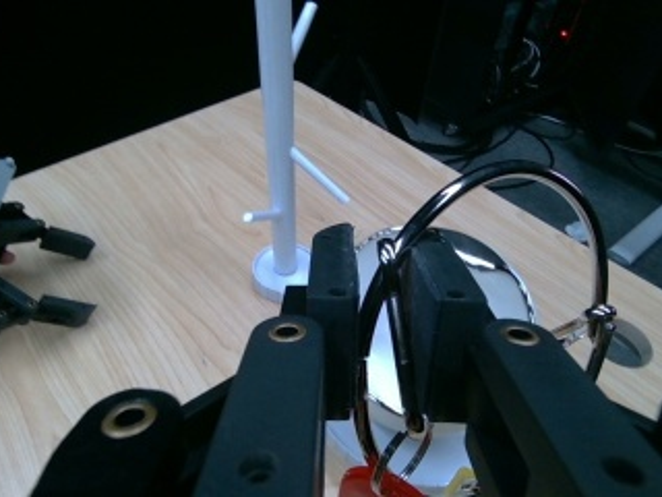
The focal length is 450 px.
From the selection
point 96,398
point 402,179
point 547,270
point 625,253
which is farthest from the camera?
point 625,253

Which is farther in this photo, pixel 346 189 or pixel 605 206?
pixel 605 206

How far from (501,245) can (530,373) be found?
0.407 meters

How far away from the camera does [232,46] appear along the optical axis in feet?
3.314

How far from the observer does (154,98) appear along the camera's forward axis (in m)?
0.941

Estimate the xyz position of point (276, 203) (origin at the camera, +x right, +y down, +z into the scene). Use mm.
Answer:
(-41, -33, 339)

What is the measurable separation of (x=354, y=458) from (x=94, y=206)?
1.220 feet

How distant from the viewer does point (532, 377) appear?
0.060m

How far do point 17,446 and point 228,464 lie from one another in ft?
1.138

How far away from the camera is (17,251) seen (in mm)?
430

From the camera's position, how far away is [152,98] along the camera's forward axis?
3.073 ft

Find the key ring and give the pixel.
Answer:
[483, 301]

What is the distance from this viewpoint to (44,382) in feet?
1.113

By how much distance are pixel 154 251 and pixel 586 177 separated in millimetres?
1576

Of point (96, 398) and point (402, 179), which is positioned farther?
point (402, 179)

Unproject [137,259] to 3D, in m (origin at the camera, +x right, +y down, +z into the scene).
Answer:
(-0.181, 0.011, 0.425)

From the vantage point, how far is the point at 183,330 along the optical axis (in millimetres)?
371

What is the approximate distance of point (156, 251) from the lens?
0.432 m
